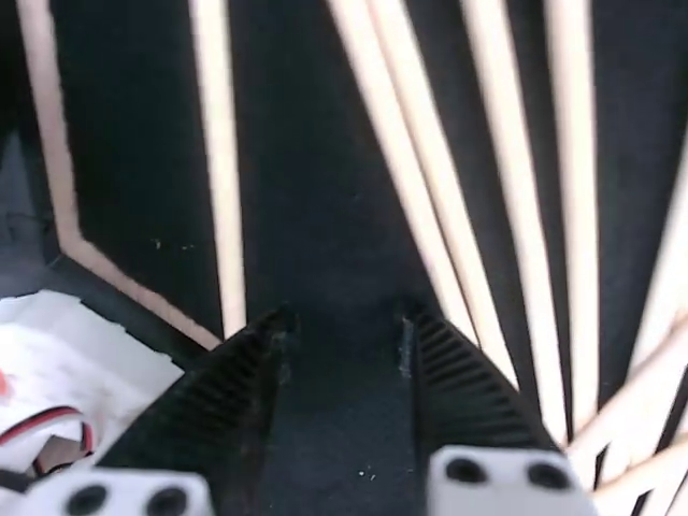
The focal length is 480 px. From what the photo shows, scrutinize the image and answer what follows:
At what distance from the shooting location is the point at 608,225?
0.345 ft

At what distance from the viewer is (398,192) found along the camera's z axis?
10.8cm

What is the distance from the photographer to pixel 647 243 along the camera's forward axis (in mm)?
107

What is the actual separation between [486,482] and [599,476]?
105mm

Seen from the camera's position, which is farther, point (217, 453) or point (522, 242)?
point (522, 242)

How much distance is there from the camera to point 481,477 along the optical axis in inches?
3.02

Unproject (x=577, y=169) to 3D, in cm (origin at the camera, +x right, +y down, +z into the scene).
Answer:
(4.5, -1.8, 9.9)

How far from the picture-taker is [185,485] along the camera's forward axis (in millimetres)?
74

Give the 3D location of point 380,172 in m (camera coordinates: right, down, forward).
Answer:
(0.005, -0.019, 0.106)

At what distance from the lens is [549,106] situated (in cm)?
9.3

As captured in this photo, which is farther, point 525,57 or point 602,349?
point 602,349

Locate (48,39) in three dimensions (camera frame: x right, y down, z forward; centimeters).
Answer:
(-6.4, -4.5, 10.0)

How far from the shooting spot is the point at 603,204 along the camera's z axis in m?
0.103

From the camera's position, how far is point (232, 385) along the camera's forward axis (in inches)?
3.98

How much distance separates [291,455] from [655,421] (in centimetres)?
11.5

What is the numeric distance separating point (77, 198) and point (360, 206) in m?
0.071

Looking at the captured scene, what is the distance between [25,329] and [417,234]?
0.342 ft

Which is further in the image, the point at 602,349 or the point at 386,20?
the point at 602,349

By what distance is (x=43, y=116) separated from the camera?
11.0 centimetres

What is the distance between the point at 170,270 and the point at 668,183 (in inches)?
4.70

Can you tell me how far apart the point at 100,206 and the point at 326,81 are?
67 mm
